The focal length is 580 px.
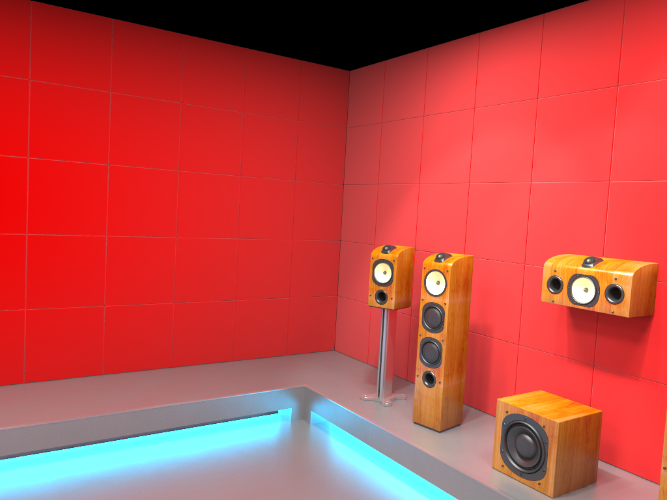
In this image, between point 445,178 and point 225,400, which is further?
point 445,178

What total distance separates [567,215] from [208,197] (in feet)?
8.50

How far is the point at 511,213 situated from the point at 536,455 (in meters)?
1.49

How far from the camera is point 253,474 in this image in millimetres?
3266

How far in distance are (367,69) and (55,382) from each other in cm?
339

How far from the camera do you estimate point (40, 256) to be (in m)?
3.85

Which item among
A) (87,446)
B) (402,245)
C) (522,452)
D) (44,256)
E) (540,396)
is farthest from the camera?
(402,245)

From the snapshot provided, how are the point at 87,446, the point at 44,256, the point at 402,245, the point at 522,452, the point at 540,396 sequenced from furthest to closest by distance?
1. the point at 402,245
2. the point at 44,256
3. the point at 87,446
4. the point at 540,396
5. the point at 522,452

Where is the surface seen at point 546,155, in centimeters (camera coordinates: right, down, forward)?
(125, -56, 341)

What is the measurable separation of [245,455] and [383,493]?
2.93 ft

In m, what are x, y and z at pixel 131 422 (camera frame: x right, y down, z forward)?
(-1.22, 1.04, 3.48)

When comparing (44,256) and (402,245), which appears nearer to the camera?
(44,256)

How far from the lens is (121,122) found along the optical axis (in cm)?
406

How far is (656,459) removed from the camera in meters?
2.86

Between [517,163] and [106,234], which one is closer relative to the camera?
[517,163]

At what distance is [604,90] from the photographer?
3107 mm

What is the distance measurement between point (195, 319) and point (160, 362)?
1.33ft

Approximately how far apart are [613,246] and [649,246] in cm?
19

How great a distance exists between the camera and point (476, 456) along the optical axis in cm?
308

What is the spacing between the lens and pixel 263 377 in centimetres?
428

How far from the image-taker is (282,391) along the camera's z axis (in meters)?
4.05

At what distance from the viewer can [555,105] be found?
3360 mm

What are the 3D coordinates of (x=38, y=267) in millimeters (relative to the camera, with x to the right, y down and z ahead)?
(-1968, 119, 3848)
